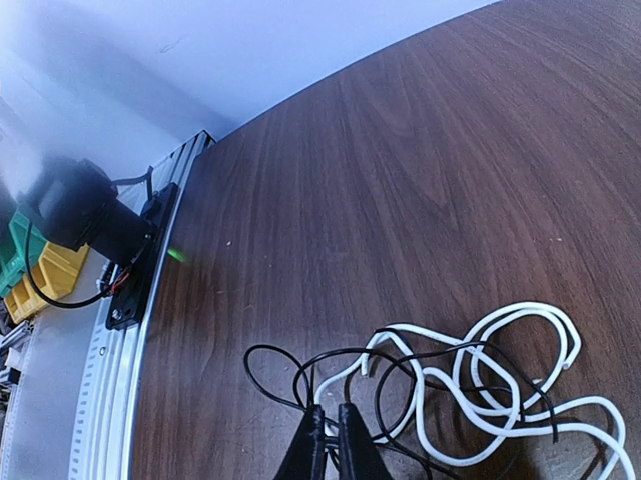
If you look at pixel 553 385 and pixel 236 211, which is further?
pixel 236 211

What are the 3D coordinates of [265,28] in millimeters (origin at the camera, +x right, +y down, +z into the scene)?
(-76, -268, 374)

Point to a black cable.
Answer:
(300, 372)

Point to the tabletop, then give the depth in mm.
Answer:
(451, 150), 212 mm

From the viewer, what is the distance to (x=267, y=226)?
267 millimetres

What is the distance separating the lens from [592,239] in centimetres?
13.3

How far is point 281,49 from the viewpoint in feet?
1.307

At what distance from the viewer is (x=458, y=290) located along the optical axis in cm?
16.0

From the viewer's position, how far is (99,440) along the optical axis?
0.758ft

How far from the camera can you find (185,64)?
40.2 cm

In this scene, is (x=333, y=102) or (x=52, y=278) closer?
(x=333, y=102)

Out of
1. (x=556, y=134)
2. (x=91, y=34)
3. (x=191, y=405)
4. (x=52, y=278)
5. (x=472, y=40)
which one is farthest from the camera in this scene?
(x=52, y=278)

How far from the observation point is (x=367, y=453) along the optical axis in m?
0.064

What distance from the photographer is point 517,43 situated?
23.9 centimetres

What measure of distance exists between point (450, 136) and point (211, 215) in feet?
0.764

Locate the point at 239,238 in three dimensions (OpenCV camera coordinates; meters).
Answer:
(-0.072, 0.001, 0.279)

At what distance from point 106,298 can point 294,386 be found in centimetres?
31.2

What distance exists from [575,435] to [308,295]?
16.5cm

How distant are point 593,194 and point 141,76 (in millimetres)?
533
